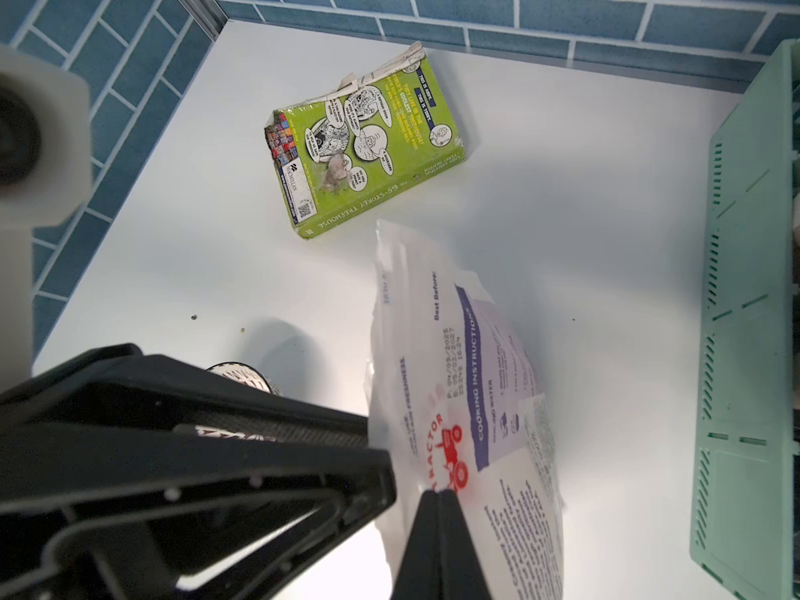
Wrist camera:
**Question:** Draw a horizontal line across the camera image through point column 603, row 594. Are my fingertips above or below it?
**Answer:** above

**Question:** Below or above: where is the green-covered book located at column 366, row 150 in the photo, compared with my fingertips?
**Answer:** above

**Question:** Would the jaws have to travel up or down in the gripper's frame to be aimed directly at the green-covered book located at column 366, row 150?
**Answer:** up

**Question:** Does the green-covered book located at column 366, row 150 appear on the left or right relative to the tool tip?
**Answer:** left

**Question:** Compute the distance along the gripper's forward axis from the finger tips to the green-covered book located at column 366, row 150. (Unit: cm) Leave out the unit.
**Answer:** 31.4

